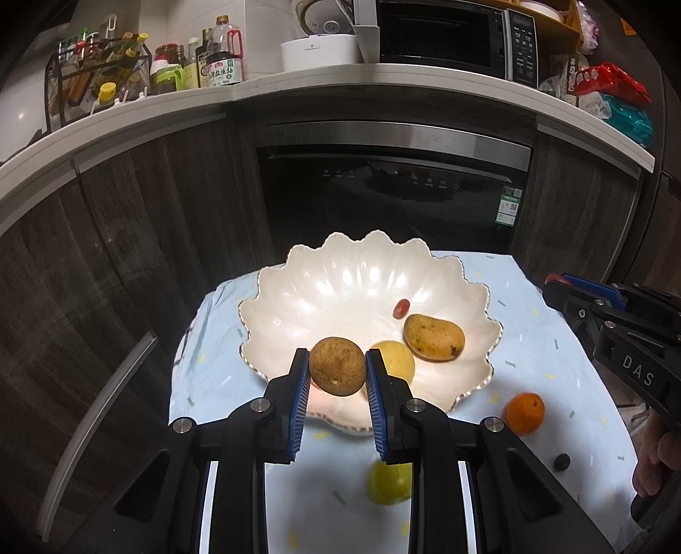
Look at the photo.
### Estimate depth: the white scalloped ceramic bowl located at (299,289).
The depth is 34.0 cm.

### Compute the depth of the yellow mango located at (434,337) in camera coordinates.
It's about 26.6 cm away.

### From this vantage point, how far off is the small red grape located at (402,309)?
32.8 cm.

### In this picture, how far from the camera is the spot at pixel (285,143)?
Estimated at 49.7 cm.

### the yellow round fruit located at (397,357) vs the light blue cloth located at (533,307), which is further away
The farther one is the light blue cloth.

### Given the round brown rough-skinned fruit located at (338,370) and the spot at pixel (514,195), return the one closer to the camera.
The round brown rough-skinned fruit located at (338,370) is closer to the camera.

